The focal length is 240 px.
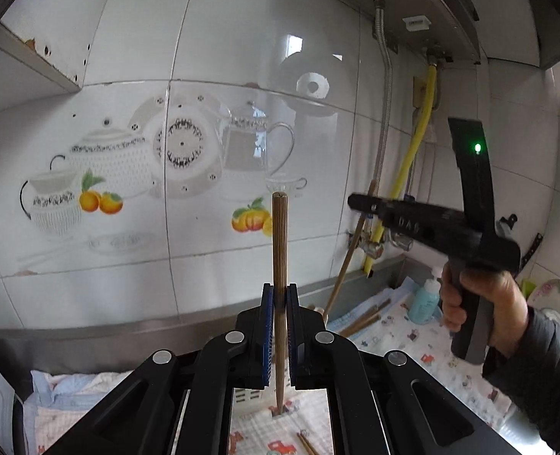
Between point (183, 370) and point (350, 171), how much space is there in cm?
44.7

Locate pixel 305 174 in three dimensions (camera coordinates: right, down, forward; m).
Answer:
(0.043, -0.090, 0.394)

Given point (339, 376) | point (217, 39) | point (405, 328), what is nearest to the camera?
point (339, 376)

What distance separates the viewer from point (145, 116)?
0.781ft

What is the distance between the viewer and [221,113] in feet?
0.948

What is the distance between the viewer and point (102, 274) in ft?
0.881

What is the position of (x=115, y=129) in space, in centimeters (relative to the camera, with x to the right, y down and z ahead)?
(-20.5, -12.3, 22.3)

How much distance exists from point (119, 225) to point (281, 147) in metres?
0.266

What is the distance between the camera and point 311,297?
471 mm

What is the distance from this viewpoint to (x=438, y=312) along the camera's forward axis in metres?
0.523

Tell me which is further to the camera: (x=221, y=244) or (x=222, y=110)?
(x=221, y=244)

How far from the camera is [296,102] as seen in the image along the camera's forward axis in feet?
1.108

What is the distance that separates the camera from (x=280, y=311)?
0.395ft

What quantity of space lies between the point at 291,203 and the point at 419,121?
0.325 metres

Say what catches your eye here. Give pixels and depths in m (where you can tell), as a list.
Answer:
- brown chopstick [279, 251]
- holder [246, 396]: 0.273 m
- printed cloth [424, 351]: 0.426 m

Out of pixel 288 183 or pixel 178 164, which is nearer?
pixel 178 164

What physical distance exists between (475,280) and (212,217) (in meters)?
0.326

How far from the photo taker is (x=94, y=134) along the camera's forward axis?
20.9cm
